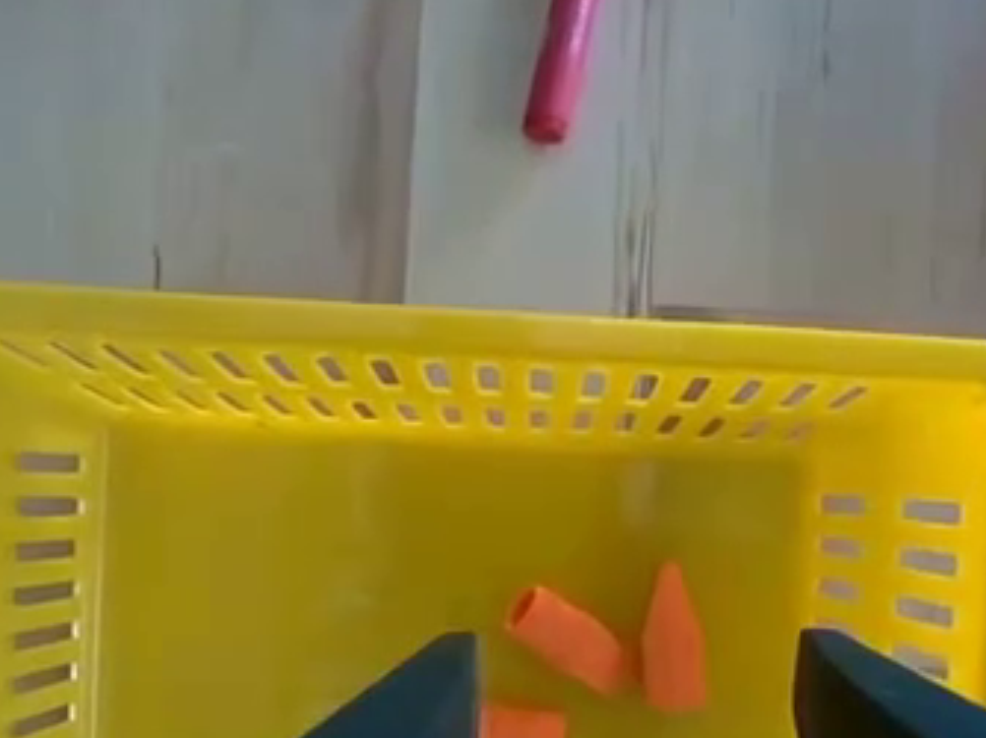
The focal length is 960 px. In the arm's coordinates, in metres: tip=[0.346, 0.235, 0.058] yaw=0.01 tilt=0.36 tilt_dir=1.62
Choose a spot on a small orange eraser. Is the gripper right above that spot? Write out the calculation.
Small orange eraser: at (523, 730)
Going straight down, the gripper lands at: (625, 611)
Offset right in the picture ~ -0.017 m
Offset up in the picture ~ -0.020 m
Picture right, in the arm's axes = (cos(yaw), sin(yaw)) = (cos(0.01), sin(0.01)) = (1.000, 0.010)
Picture up, in the arm's axes = (-sin(yaw), cos(yaw)) = (-0.010, 1.000)
Move = offset right * picture right + offset up * picture up = -0.017 * (1.000, 0.010) + (-0.020) * (-0.010, 1.000) = (-0.017, -0.020) m
New position = tip + move = (0.346, 0.235) + (-0.017, -0.020) = (0.329, 0.215) m
Distance to move = sqrt((-0.017)**2 + (-0.020)**2) = 0.026 m
Lined up (within 0.02 m)? 0.026 >= 0.02, so no
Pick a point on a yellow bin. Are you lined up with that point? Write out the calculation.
Yellow bin: at (143, 506)
Going straight down, the gripper lands at: (625, 611)
Offset right in the picture ~ -0.085 m
Offset up in the picture ~ 0.019 m
Picture right, in the arm's axes = (cos(yaw), sin(yaw)) = (cos(0.01), sin(0.01)) = (1.000, 0.010)
Picture up, in the arm's axes = (-sin(yaw), cos(yaw)) = (-0.010, 1.000)
Move = offset right * picture right + offset up * picture up = -0.085 * (1.000, 0.010) + 0.019 * (-0.010, 1.000) = (-0.085, 0.018) m
New position = tip + move = (0.346, 0.235) + (-0.085, 0.018) = (0.261, 0.253) m
Distance to move = sqrt((-0.085)**2 + 0.018**2) = 0.087 m
Lined up (within 0.02 m)? 0.087 >= 0.02, so no
